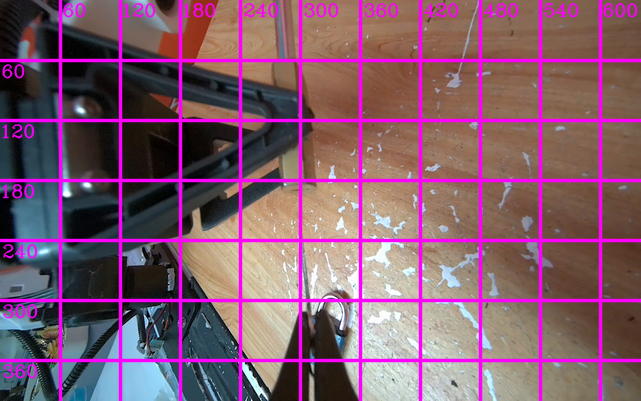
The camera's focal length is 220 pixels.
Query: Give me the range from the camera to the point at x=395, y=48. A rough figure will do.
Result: 10in
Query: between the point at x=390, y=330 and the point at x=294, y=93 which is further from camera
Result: the point at x=390, y=330
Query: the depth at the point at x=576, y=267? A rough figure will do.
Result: 6in
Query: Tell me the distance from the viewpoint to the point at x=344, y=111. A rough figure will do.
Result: 10in
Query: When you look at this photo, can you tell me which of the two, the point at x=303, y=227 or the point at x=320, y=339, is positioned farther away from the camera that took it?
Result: the point at x=303, y=227
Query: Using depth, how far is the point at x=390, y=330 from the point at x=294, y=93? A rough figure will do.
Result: 8in
